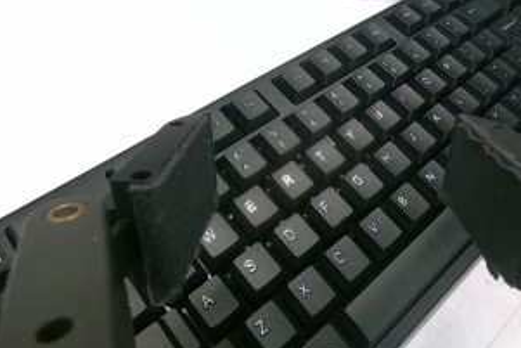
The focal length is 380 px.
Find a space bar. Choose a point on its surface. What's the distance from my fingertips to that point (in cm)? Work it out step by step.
Where the fingertips would meet: at (323, 158), depth ≈ 10.8 cm
Space bar: at (381, 305), depth ≈ 13.7 cm
Ahead = object depth - fingertip depth = 13.7 - 10.8 = 2.9 cm
Right of the fingertips ≈ 2.3 cm
Down from the fingertips ≈ 5.2 cm
Straight-line distance = √(ahead² + right² + down²) = √(2.9² + 2.3² + 5.2²) = 6.4 cm
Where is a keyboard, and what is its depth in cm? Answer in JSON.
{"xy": [338, 251], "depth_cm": 14.4}
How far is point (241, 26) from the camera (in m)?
0.228
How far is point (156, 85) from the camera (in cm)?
19.6
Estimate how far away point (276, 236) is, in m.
0.143
